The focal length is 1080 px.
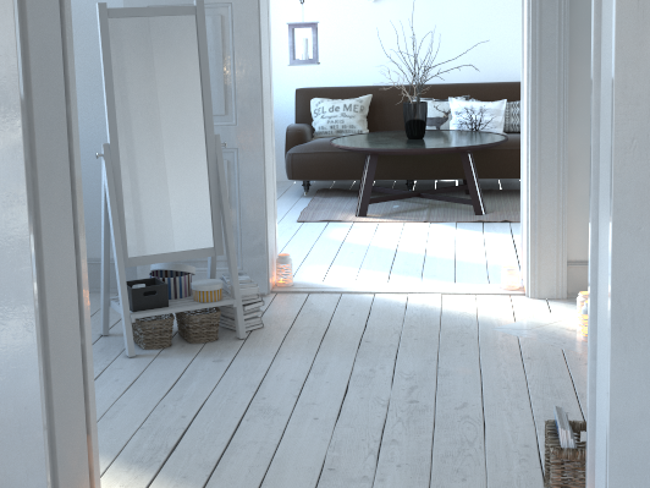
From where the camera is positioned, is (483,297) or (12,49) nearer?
(12,49)

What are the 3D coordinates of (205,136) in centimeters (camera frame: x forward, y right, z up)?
(479, -53, 48)

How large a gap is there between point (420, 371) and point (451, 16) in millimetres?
5401

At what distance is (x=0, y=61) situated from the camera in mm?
2358

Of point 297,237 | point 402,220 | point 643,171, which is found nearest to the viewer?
point 643,171

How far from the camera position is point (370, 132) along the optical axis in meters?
8.60

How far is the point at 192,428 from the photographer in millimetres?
3770

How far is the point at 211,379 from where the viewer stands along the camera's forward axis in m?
4.28

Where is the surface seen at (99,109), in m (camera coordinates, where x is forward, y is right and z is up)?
(5.56, -1.17, 0.70)

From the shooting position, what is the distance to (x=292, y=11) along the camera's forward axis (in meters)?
9.27

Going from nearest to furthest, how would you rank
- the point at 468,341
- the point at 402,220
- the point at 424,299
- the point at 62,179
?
the point at 62,179 → the point at 468,341 → the point at 424,299 → the point at 402,220

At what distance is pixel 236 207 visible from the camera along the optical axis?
546 centimetres

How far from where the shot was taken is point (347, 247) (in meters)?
6.73

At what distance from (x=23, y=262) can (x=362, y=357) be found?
2.29m

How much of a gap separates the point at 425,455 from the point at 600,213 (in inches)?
49.8

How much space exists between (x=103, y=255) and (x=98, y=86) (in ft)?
3.90

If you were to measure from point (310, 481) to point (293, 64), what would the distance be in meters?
5.09

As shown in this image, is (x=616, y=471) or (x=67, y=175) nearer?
(x=616, y=471)

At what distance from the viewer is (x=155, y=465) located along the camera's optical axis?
3453 millimetres

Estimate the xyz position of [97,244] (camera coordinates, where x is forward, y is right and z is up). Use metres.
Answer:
(5.70, -1.21, 0.00)

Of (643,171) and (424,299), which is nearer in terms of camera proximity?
(643,171)

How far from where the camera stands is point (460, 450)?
11.7 ft

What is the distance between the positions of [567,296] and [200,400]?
2171 mm
